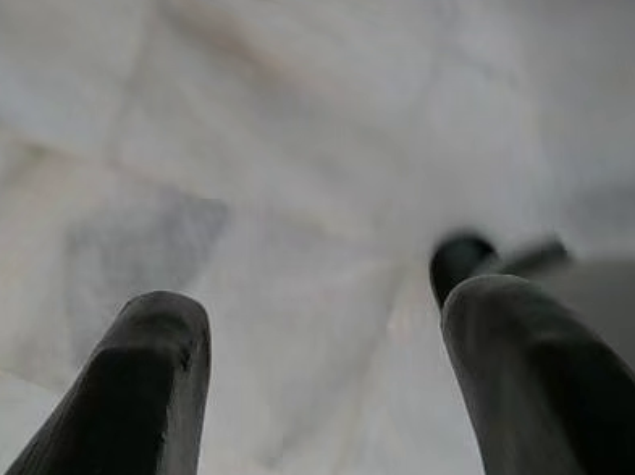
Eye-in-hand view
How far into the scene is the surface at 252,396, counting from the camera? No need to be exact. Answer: 65cm
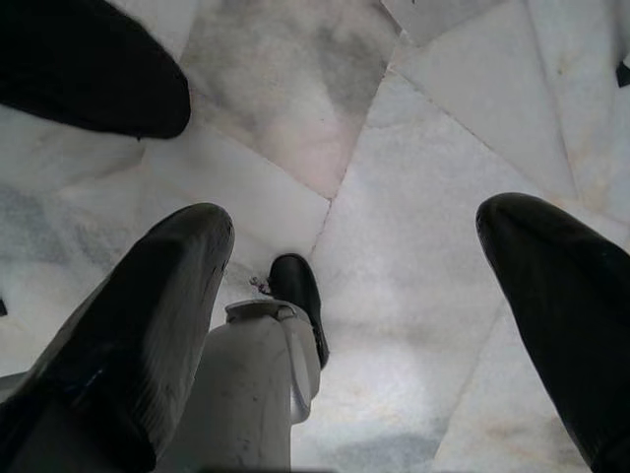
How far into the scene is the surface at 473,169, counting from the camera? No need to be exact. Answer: 64cm
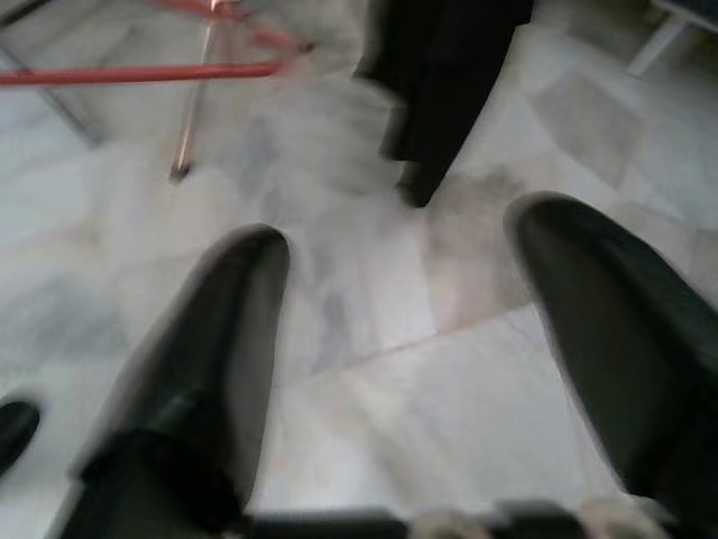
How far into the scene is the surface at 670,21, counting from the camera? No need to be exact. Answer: 105cm
